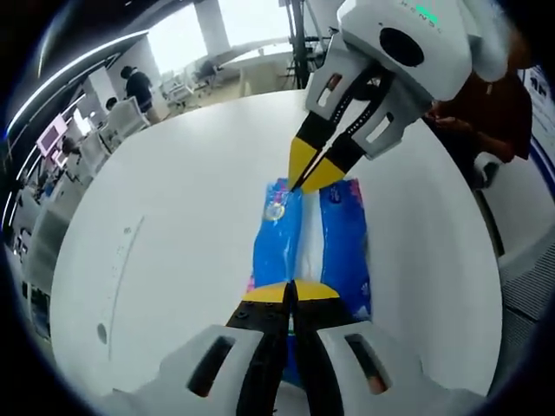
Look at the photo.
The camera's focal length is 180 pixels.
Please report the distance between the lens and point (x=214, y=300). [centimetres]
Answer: ~16cm
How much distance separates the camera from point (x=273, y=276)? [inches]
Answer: ~5in
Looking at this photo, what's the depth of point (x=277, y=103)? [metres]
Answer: ~0.43m
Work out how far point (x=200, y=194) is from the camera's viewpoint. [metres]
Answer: ~0.26m
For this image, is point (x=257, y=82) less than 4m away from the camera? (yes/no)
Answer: yes
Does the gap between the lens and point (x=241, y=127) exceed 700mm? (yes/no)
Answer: no
